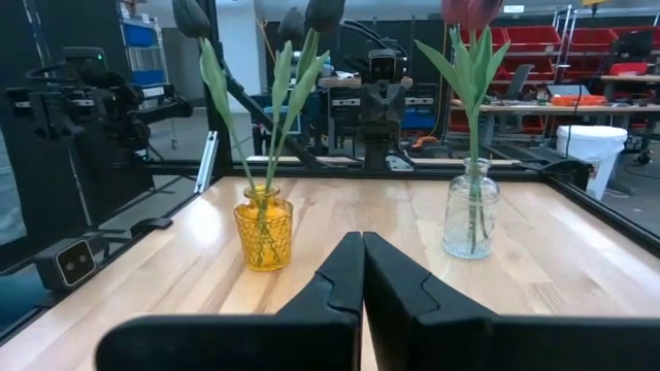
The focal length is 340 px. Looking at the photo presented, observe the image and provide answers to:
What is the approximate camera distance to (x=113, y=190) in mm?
2582

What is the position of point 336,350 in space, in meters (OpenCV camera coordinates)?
(0.001, 0.018, 0.035)

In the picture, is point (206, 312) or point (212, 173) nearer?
point (206, 312)

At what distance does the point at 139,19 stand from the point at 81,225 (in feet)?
8.34

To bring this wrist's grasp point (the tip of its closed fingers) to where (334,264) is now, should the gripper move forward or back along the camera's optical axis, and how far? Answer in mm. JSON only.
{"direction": "back", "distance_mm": 30}

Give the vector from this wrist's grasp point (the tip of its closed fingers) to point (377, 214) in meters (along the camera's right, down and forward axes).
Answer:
(0.068, 0.029, 0.460)

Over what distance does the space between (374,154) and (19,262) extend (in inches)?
87.92

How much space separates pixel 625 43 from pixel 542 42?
79.1 centimetres

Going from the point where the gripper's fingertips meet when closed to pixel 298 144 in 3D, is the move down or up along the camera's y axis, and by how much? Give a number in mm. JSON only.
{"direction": "up", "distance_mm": 114}

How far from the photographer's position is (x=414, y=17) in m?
4.12

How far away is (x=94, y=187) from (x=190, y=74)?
2636 mm

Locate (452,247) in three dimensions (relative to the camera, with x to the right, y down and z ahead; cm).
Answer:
(16.1, 8.2, 44.6)

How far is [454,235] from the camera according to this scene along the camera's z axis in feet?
1.44

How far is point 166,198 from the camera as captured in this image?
2951 millimetres

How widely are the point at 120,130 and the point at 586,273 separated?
2.979ft

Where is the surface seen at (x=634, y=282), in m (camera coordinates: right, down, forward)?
(0.351, 0.111, 0.382)

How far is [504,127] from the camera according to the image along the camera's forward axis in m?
3.47

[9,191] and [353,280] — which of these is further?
[9,191]

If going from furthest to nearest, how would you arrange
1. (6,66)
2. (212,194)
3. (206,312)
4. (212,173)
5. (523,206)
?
(6,66)
(212,173)
(212,194)
(523,206)
(206,312)

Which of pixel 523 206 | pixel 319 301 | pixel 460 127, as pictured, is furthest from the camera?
pixel 460 127

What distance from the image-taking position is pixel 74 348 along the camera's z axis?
0.989 ft

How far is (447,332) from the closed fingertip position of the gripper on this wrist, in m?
0.06

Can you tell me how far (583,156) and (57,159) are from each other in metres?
3.64

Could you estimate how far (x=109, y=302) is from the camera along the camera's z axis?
0.36 m

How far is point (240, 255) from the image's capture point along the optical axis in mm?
452

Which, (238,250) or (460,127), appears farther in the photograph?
(460,127)

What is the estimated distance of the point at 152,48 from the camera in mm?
3805
